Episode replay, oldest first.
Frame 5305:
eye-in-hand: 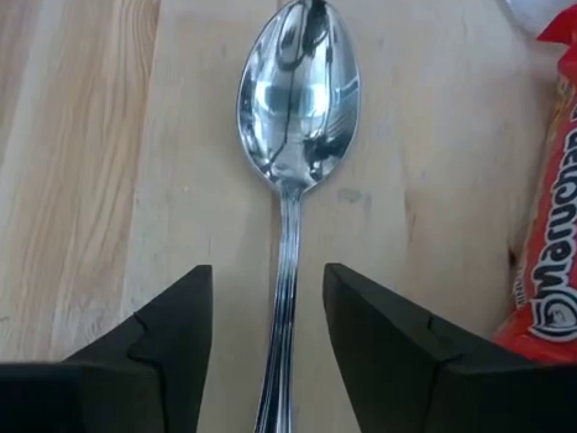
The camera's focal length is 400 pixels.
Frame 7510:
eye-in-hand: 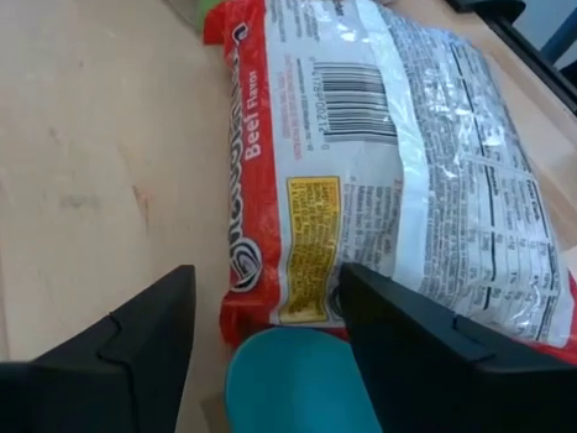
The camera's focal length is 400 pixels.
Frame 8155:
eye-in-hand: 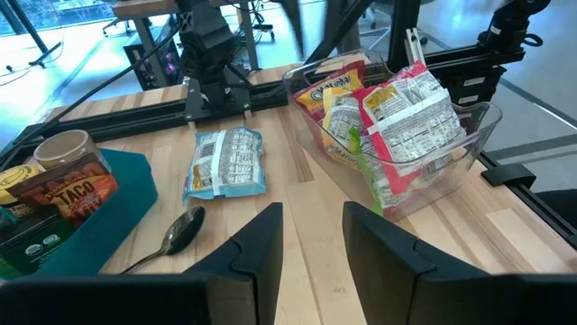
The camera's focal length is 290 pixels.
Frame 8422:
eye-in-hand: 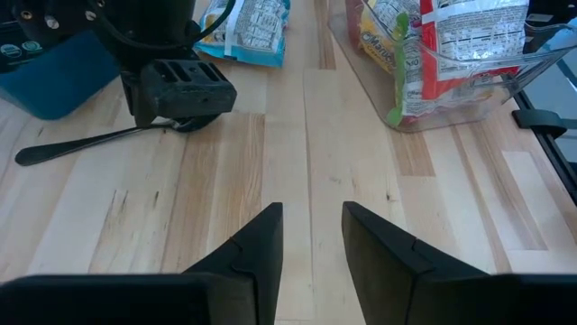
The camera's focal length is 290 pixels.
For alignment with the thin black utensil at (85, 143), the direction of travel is left.
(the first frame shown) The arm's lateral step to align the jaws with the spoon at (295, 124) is 7 mm to the right.
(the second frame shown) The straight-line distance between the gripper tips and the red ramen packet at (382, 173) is 41 mm.
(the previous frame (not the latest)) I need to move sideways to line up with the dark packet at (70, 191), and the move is 257 mm to the left.
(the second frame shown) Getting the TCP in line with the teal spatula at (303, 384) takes 6 mm to the right and 16 mm down.
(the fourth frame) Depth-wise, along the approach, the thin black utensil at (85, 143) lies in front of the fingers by 178 mm.
